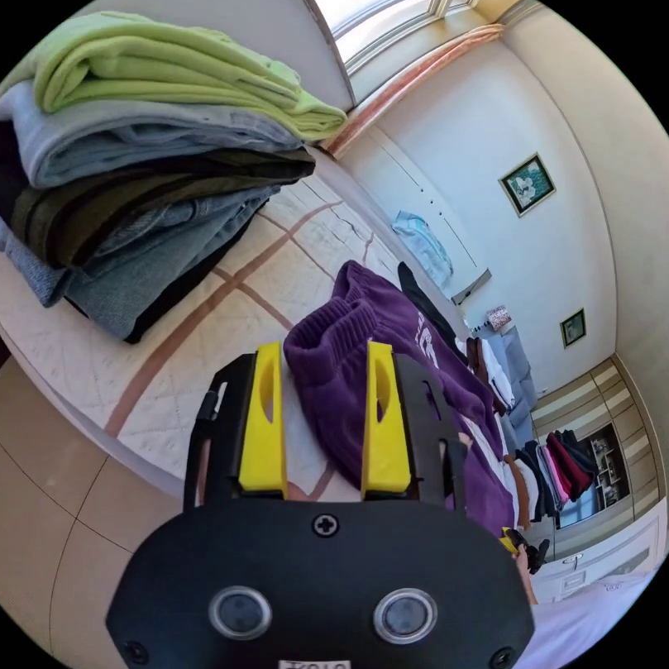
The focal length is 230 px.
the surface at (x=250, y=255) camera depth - 25.4 centimeters
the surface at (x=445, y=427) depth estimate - 7.7 centimeters
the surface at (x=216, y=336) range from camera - 17.3 centimeters
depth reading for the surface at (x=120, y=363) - 11.5 centimeters
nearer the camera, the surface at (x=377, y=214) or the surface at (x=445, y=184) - the surface at (x=377, y=214)
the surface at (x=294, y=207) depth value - 43.8 centimeters
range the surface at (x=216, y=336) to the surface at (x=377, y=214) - 150.9 centimeters
